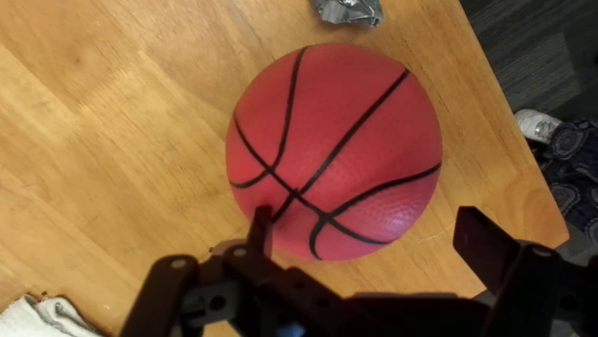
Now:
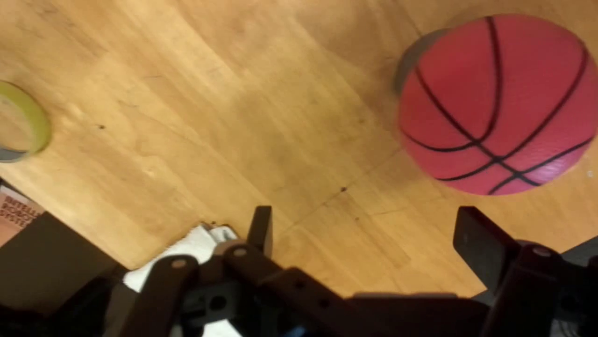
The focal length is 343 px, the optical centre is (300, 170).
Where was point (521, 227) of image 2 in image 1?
[404, 288]
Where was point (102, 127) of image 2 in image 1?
out of view
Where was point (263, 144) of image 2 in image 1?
[110, 196]
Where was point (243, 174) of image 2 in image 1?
[84, 232]
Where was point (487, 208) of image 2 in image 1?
[369, 269]
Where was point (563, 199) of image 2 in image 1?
[440, 258]
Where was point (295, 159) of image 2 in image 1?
[152, 214]
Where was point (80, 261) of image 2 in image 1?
out of view
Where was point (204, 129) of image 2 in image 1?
[30, 175]
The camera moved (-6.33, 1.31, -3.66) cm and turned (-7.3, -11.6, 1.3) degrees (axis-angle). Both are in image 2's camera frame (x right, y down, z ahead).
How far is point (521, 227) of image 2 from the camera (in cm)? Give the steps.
Match in image 1: (404, 288)
Lens distortion: small
Without the rotation = (404, 288) rotated by (7.3, 11.6, -1.3) degrees = (483, 246)
Parallax in x = 483 − 521 = -38 px
Pixels from centre = 483 − 300 = 183 px
Depth = (focal length × move right − pixels from centre × move ahead) ÷ parallax = (343 × (-6.33) − 183 × (-3.66)) ÷ (-38) = (-2171.19 − (-669.78)) ÷ (-38) = -1501.41 ÷ (-38) = 39.5 cm
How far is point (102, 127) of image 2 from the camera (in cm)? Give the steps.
Match in image 1: out of view, so can't triangulate
Depth by eye ≈ 36.7 cm
